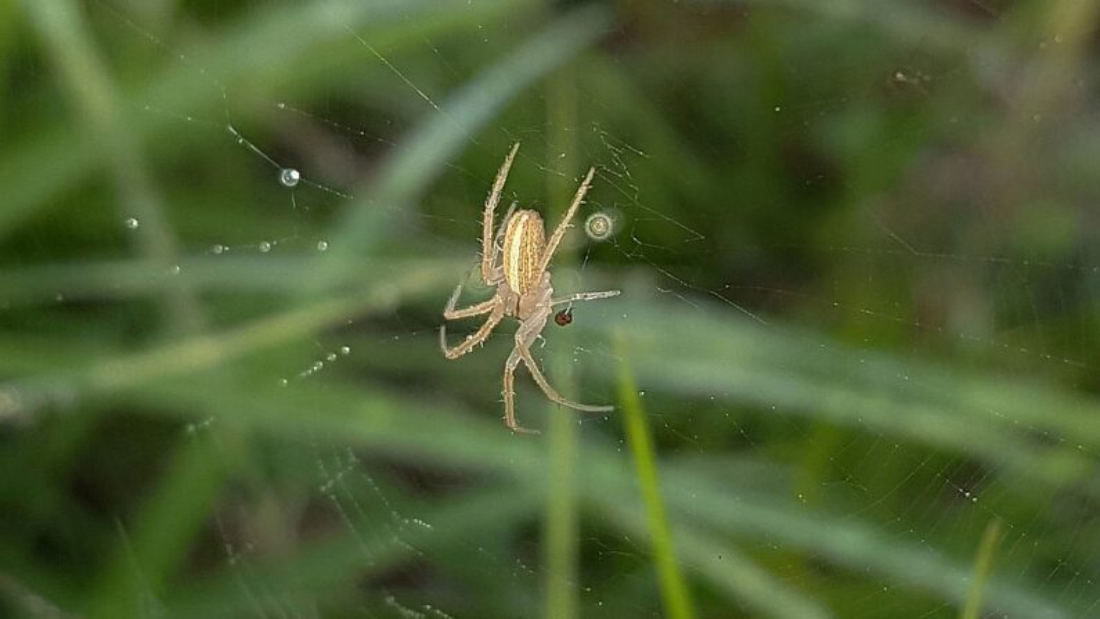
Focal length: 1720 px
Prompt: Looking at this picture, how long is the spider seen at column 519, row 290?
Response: Around 2.1 cm

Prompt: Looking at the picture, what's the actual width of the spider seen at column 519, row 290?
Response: Around 1.2 cm

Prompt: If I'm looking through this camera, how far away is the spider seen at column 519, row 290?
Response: Around 12.5 cm

